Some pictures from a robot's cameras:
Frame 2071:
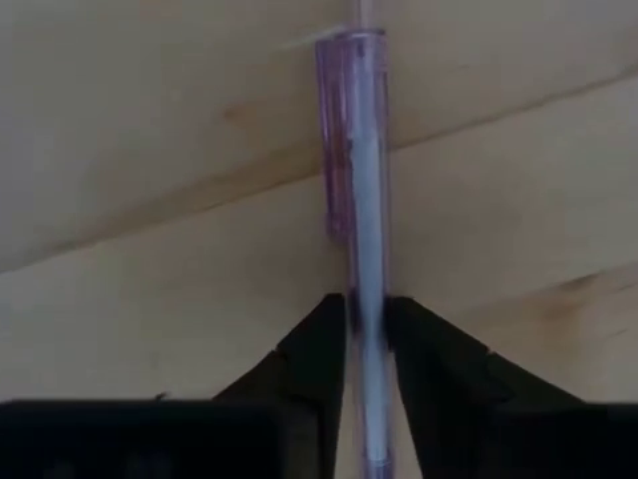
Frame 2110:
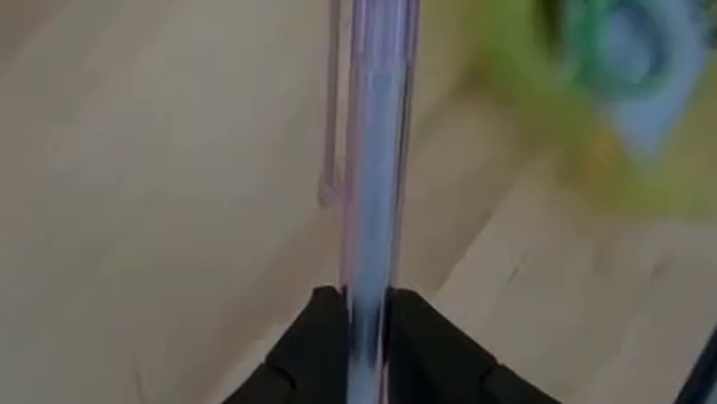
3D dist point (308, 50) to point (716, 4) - 20.3 centimeters.
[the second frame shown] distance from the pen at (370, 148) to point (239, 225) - 11.0 centimeters.
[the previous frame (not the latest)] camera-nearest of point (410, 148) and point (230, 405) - Point (230, 405).
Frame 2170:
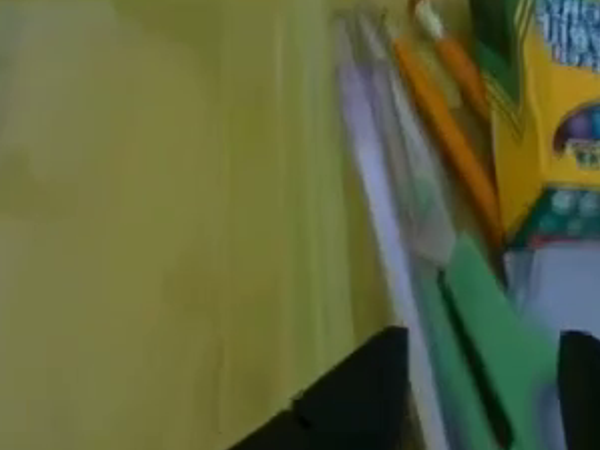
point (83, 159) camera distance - 20.0 centimeters.
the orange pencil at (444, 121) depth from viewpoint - 18.8 centimeters.
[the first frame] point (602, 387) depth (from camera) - 11.8 centimeters.
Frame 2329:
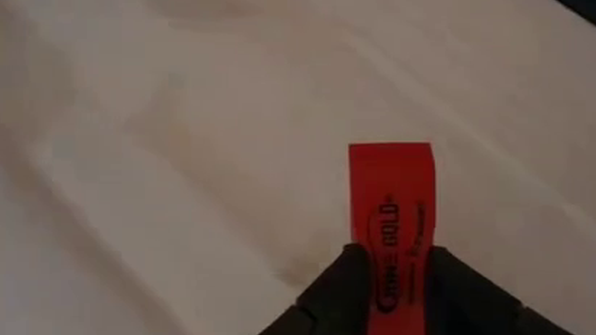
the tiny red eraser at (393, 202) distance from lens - 10.1 centimeters.
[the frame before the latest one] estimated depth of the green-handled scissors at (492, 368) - 15.1 centimeters.
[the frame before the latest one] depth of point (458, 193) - 18.3 centimeters.
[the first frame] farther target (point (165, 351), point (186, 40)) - Point (165, 351).
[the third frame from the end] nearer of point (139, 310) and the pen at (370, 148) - The pen at (370, 148).
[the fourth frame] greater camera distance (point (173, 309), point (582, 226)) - Point (173, 309).
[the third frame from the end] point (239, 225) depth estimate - 19.5 centimeters.
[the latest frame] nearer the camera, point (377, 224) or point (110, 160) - Point (377, 224).
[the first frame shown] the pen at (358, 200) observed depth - 9.1 centimeters.
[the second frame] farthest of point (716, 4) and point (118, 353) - Point (716, 4).
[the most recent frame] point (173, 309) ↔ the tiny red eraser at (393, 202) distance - 13.3 centimeters.
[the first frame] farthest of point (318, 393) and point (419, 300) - Point (419, 300).
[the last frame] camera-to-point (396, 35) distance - 19.0 centimeters.
